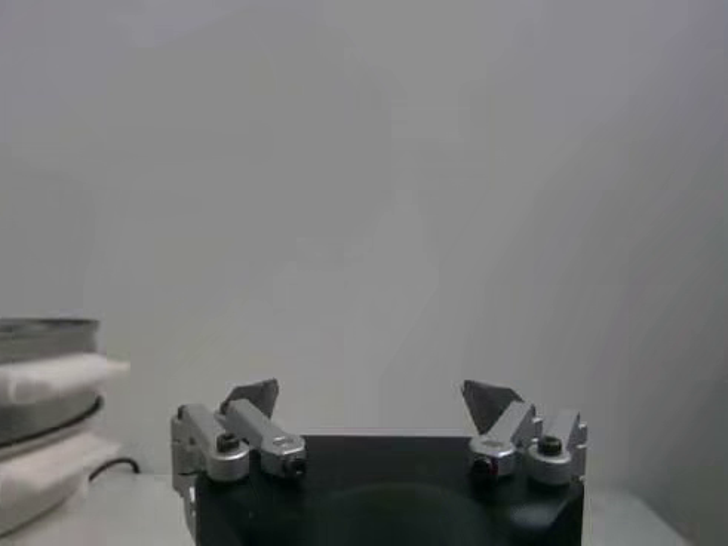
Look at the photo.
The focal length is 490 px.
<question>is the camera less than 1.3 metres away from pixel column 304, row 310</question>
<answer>yep</answer>
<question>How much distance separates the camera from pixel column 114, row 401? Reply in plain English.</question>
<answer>It's 0.662 metres away.</answer>
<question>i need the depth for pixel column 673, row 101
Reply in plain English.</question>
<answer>Estimated at 0.614 metres.</answer>
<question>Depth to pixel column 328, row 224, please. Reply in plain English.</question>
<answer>Somewhere near 0.643 metres.</answer>
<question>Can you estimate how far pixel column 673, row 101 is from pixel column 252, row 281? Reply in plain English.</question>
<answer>They're about 0.583 metres apart.</answer>
